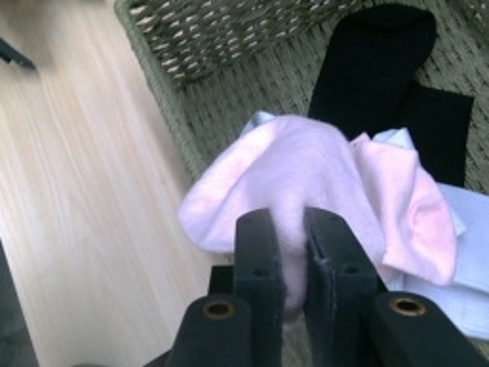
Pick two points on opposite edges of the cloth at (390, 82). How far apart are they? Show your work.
Physical span ≈ 12.0 cm
Edge pixels: (323, 60), (471, 109)
Span in the image = √((471 - 323)² + (109 - 60)²) = 156 px
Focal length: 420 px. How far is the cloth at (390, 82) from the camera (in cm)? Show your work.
Depth = focal length × physical span / span in the image = 420 × 12.0 / 156 = 32.3 cm
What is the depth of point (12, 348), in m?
0.47
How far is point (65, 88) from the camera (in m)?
0.38
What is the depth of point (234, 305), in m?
0.07
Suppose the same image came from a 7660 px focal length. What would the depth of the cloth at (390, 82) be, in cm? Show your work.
Depth = focal length × physical span / span in the image = 7660 × 12.0 / 156 = 589.2 cm
